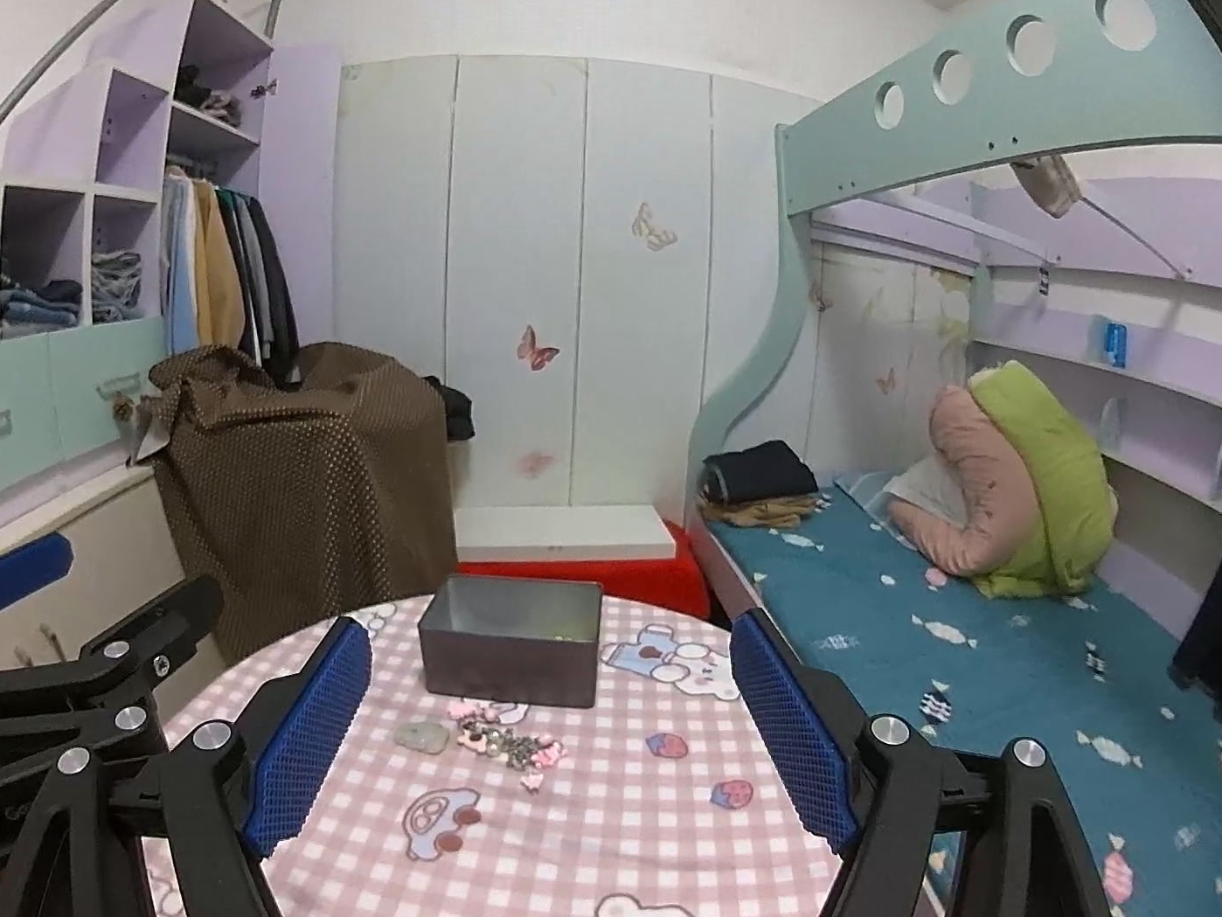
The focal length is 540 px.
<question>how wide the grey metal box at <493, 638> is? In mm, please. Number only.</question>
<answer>140</answer>
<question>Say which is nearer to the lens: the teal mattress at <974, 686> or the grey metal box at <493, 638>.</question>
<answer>grey metal box</answer>
